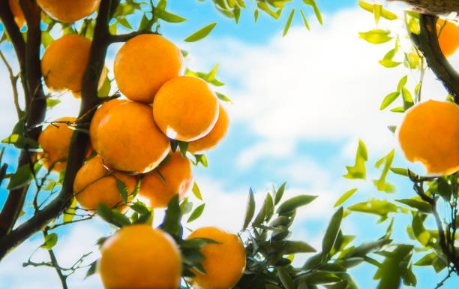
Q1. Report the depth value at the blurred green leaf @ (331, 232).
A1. About 60.5 cm

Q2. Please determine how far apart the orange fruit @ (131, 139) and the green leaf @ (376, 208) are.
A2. About 29.7 cm

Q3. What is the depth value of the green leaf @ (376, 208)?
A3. About 66.9 cm

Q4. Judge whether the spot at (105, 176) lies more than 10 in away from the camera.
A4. Yes

